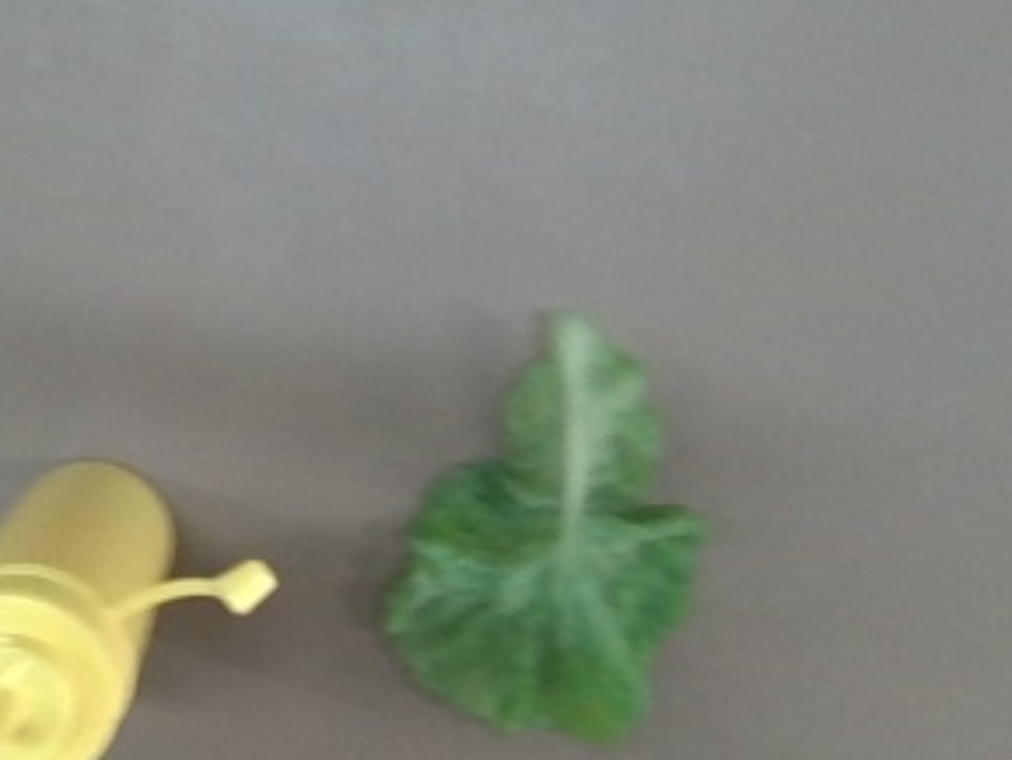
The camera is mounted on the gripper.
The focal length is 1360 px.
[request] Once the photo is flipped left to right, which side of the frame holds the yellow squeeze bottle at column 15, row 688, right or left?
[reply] right
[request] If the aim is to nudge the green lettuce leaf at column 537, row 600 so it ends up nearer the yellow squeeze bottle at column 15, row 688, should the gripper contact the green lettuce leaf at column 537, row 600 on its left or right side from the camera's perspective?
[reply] right
